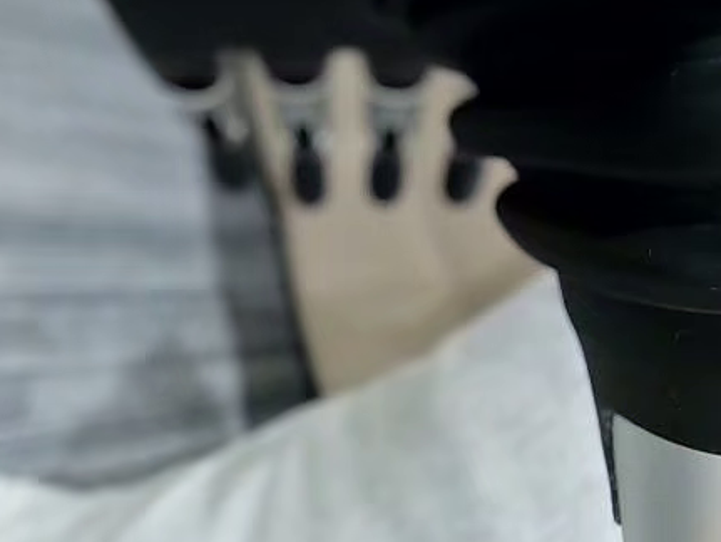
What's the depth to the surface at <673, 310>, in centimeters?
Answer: Roughly 6.5 centimetres.
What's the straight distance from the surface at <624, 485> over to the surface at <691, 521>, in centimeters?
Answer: Roughly 1.1 centimetres.
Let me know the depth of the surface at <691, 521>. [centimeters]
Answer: Roughly 7.9 centimetres.
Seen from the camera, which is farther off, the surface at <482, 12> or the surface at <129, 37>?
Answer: The surface at <129, 37>.
